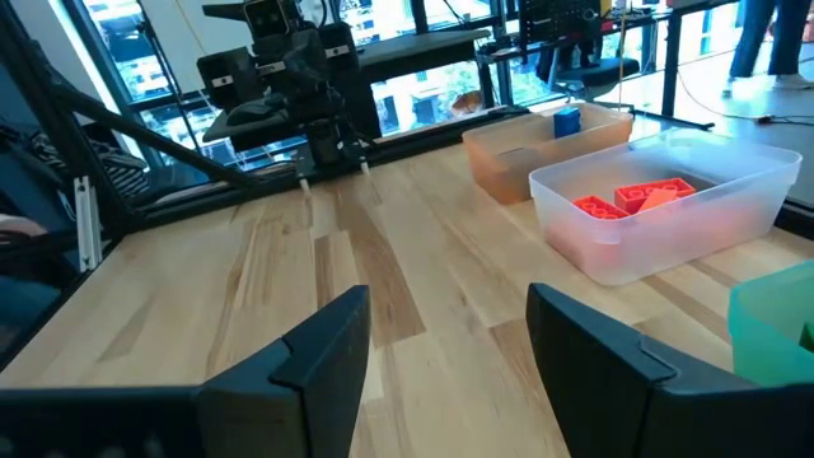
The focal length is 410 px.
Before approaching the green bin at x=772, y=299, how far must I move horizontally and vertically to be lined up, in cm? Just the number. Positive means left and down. (-18.0, 5.6)
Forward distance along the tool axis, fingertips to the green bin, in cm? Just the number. 9.6
